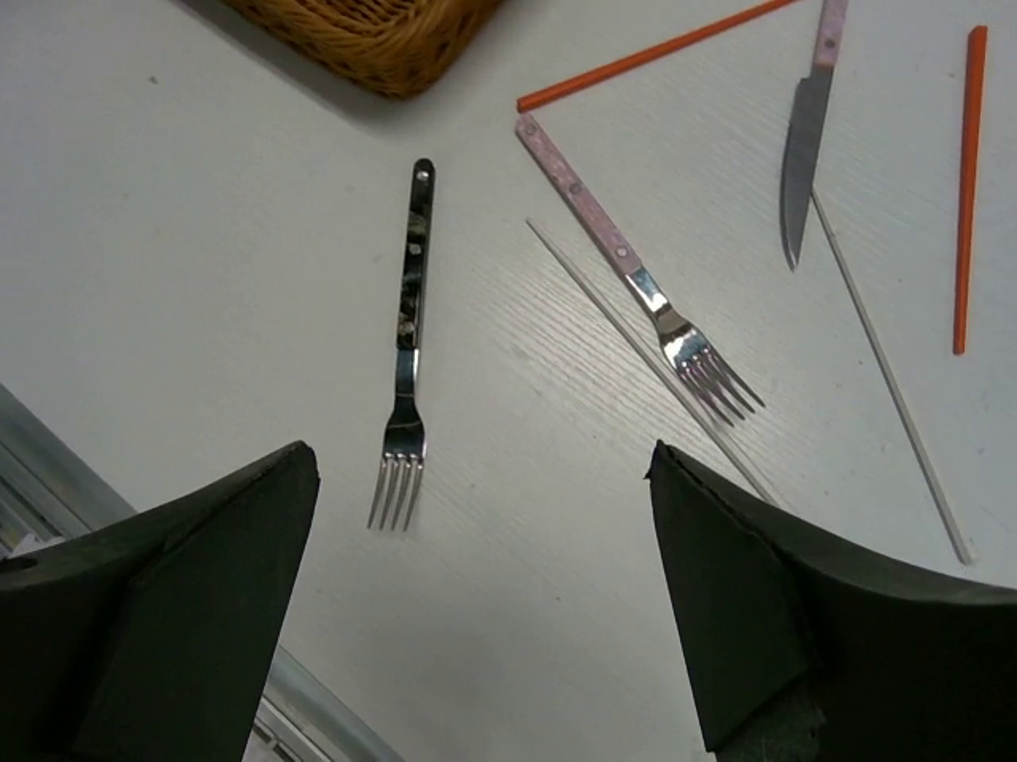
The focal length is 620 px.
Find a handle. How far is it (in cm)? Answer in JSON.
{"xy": [609, 238], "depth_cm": 34.5}
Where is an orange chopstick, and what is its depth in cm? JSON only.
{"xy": [545, 96], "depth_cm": 36.7}
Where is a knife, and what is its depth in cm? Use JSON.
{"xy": [814, 88], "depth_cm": 35.3}
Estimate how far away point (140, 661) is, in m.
0.079
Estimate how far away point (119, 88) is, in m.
0.402
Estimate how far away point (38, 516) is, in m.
0.366
